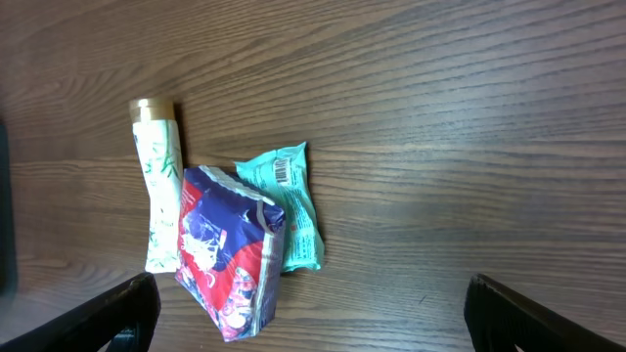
the point at (15, 268) camera distance: 0.573 meters
camera depth of the point at (333, 76): 0.309 meters
direct distance the point at (576, 305)–the point at (442, 23): 0.248 meters
the point at (442, 23) distance from viewpoint: 0.268 meters
depth difference (the point at (36, 156) farther than the point at (310, 258)): 0.223 meters
the point at (576, 305) depth (from camera): 0.242 meters
depth of the point at (209, 102): 0.372 meters
